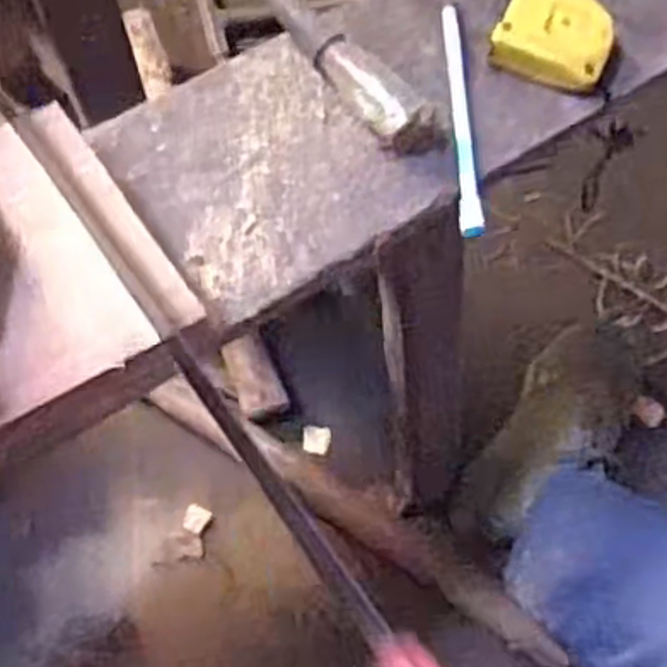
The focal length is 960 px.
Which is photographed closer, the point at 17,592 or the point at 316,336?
the point at 17,592

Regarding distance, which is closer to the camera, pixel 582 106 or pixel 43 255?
pixel 43 255

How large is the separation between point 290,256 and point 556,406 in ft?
1.665

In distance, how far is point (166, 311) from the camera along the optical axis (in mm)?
411

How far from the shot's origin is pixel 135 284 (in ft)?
1.365

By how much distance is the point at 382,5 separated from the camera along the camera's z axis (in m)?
0.554

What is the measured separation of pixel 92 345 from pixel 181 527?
50.7cm

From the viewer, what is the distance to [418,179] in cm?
50.6

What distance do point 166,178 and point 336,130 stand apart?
9.6 cm

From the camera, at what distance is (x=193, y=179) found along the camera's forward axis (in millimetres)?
483

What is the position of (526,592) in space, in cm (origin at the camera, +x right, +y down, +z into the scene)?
(14.6, 20.5, 80.2)

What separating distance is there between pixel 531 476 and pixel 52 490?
41.2 centimetres

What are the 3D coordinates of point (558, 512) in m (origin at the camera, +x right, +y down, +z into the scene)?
(0.170, 0.141, 0.800)

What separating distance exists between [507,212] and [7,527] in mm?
603

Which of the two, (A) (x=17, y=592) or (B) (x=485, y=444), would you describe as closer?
(A) (x=17, y=592)

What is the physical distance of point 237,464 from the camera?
90.5 centimetres

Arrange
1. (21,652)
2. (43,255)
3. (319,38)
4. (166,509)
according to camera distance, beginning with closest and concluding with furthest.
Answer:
1. (43,255)
2. (319,38)
3. (21,652)
4. (166,509)

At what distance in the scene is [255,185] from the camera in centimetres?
49.1

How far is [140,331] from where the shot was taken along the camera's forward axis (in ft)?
1.336

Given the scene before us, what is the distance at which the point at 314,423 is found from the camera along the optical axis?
37.30 inches

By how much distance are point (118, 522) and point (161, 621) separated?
0.095 metres

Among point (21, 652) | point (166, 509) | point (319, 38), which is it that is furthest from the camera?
point (166, 509)

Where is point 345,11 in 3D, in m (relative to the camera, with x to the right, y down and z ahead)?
(0.004, -0.180, 0.544)
